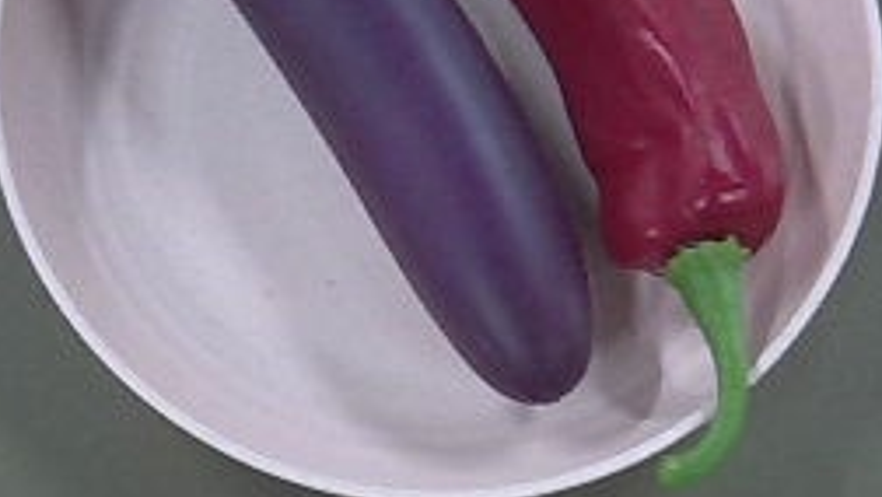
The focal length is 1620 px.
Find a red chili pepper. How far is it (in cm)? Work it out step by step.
Pixel: (624, 1)
Edges: (568, 112), (746, 46)
Apparent size = √((746 − 568)² + (112 − 46)²) = 190 px
True size ≈ 4.0 cm
Distance = focal length × true size / apparent size = 1620 × 4.0 / 190 = 34.1 cm
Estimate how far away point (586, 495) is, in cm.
37.3
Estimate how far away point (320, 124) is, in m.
0.353
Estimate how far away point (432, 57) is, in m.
0.339
